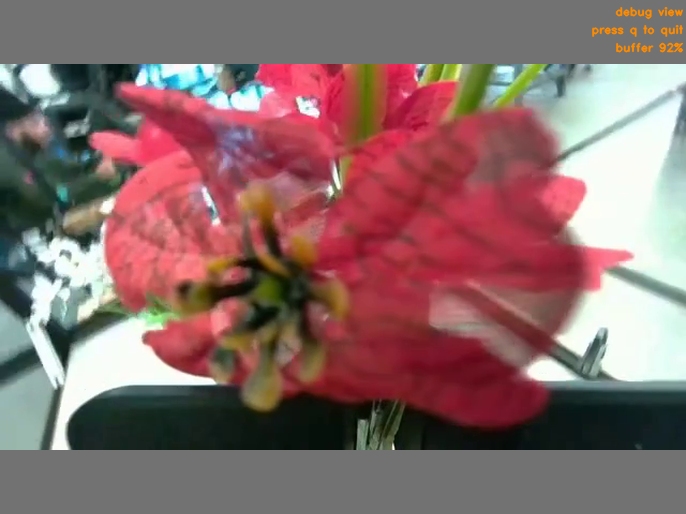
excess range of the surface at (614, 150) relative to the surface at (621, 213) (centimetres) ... 42
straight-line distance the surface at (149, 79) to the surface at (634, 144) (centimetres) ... 281
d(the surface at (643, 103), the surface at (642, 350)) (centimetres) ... 222
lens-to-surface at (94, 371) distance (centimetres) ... 71
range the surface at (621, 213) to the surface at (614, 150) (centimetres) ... 69
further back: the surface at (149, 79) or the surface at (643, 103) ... surface at (643, 103)
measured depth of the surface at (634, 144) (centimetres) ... 223
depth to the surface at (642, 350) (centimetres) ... 130
